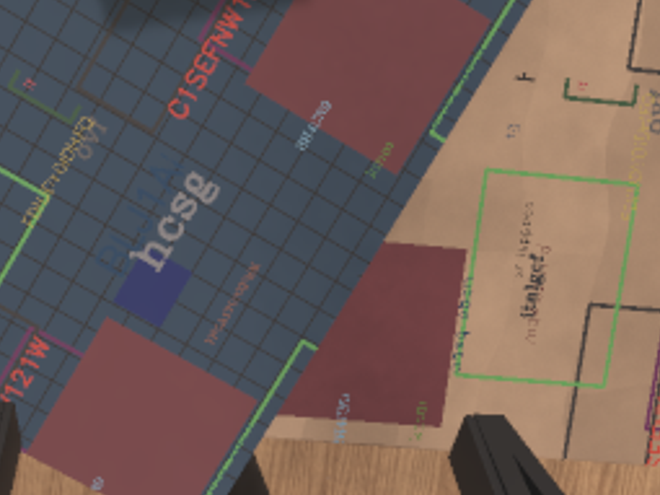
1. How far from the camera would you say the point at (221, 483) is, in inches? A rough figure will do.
~16 in
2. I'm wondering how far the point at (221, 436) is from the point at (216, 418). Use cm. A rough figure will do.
~1 cm
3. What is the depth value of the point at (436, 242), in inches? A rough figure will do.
~16 in
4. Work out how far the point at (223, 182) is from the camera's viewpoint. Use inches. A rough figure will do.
~14 in
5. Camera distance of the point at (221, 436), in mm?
~395 mm
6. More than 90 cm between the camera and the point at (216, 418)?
Nope
